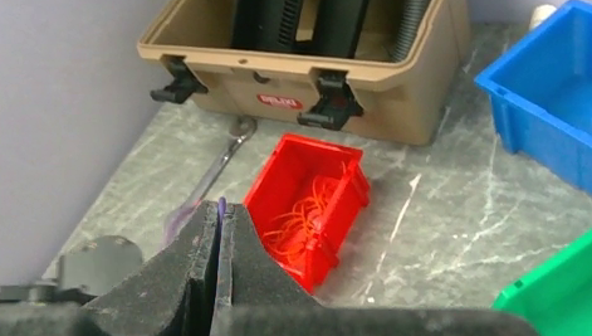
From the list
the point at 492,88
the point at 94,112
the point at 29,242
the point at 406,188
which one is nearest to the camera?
the point at 492,88

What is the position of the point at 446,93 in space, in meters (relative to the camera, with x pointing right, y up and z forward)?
(0.201, 0.101, 0.754)

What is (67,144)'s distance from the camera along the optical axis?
888 mm

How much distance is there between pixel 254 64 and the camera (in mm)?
687

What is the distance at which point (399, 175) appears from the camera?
729 millimetres

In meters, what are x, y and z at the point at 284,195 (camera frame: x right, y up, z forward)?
(-0.017, -0.037, 0.744)

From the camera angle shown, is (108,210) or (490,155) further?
(108,210)

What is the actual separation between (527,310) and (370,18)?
0.45 meters

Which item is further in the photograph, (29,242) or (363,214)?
(29,242)

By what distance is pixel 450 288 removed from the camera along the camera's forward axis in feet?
2.04

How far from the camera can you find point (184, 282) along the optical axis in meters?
0.09

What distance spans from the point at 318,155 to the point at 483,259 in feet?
0.76

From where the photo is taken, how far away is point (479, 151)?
0.71 metres

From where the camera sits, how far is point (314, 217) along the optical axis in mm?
731

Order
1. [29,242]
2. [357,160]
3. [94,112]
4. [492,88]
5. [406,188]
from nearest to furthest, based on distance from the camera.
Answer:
[492,88] → [357,160] → [406,188] → [29,242] → [94,112]

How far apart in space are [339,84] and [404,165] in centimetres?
16.4

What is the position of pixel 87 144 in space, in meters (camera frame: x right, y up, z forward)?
(-0.365, 0.041, 0.920)

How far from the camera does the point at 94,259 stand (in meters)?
0.42

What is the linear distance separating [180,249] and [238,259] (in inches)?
0.51

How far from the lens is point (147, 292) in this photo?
82 mm

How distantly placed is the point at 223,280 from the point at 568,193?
0.63 metres

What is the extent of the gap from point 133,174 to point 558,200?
0.64 meters

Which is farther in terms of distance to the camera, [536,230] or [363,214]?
[363,214]
